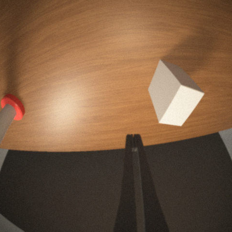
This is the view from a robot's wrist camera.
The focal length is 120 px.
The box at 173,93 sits 141 millimetres from the camera.
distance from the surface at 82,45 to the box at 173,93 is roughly 167 millimetres
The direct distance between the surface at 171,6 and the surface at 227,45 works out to 151 millimetres.
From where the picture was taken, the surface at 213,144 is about 556 millimetres away.
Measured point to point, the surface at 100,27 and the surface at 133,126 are 252 millimetres apart.
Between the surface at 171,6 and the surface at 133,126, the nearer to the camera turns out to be the surface at 171,6.
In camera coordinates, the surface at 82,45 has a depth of 179 millimetres.
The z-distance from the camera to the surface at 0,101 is 260 millimetres.
